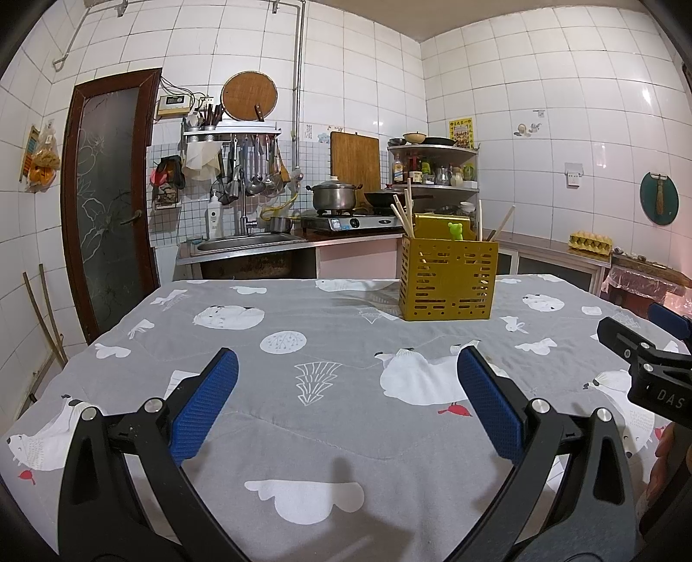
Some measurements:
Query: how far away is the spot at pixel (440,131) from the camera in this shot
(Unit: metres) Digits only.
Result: 2.094
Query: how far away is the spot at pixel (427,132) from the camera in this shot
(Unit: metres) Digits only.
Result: 2.207
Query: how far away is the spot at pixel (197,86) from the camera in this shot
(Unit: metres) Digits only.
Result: 1.124
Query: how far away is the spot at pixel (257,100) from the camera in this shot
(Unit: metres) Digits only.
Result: 1.348
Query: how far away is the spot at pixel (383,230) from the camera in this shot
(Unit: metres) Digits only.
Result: 1.508
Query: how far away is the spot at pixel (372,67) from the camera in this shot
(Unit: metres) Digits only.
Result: 1.737
